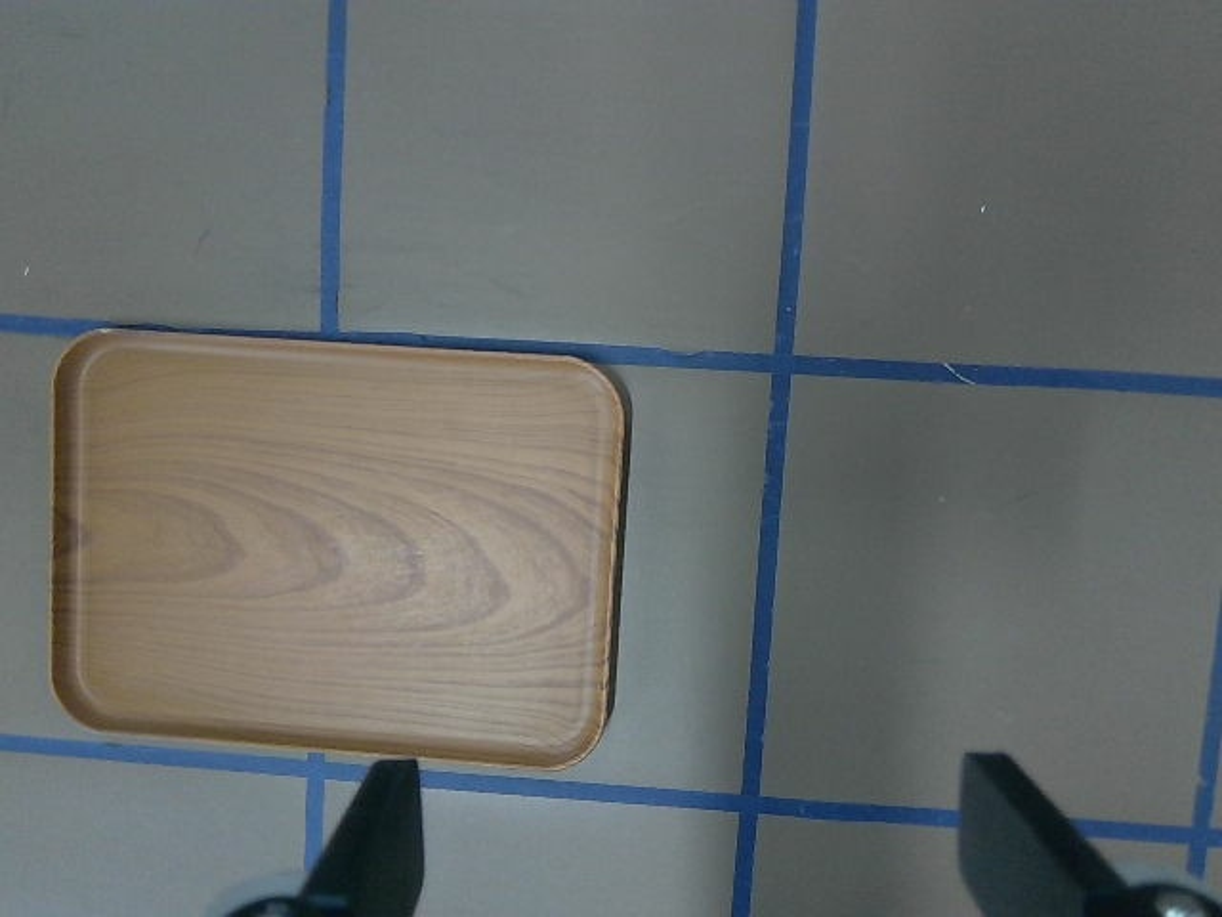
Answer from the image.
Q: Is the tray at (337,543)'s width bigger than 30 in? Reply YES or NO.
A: NO
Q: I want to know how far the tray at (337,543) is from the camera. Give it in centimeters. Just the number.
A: 48.8
